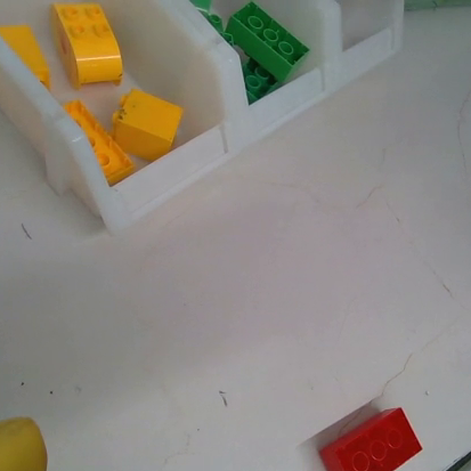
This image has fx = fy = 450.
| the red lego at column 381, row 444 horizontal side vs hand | right |
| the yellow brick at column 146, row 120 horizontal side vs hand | left |
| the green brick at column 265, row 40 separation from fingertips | 34 cm |
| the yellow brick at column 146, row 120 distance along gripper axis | 25 cm |
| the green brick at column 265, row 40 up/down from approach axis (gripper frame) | up: 9 cm |
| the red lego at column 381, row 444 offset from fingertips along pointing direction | 15 cm |
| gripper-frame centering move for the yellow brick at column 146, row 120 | left: 8 cm and up: 3 cm |
